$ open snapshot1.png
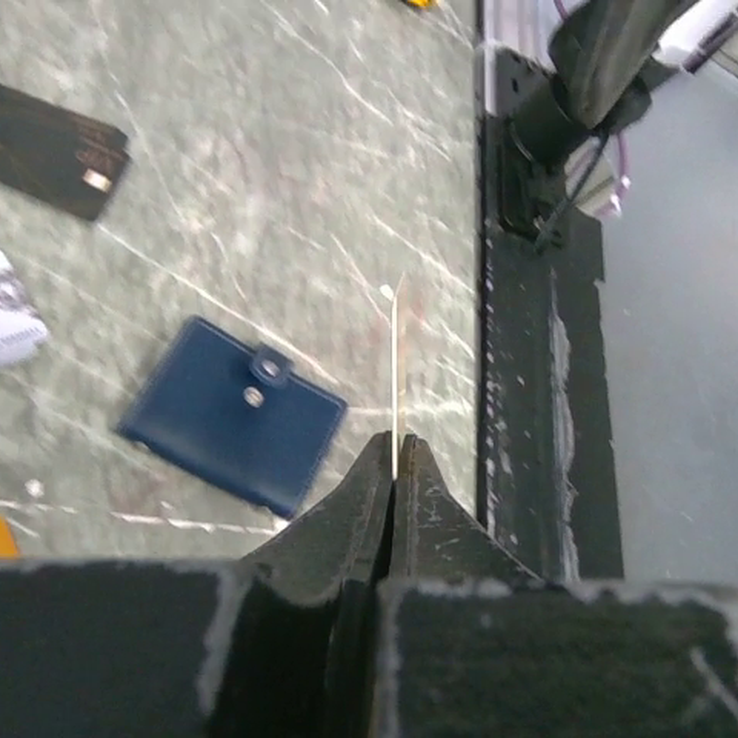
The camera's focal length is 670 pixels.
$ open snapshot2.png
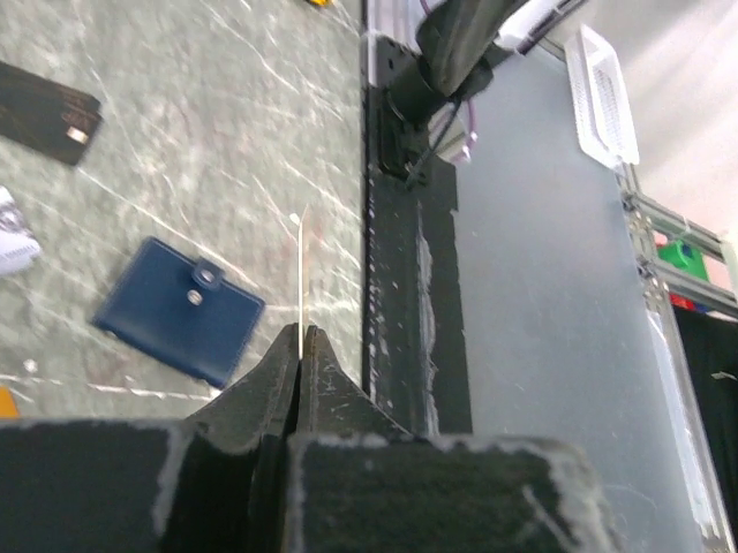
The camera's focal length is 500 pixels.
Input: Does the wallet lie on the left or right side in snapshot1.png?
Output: left
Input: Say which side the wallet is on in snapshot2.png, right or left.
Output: left
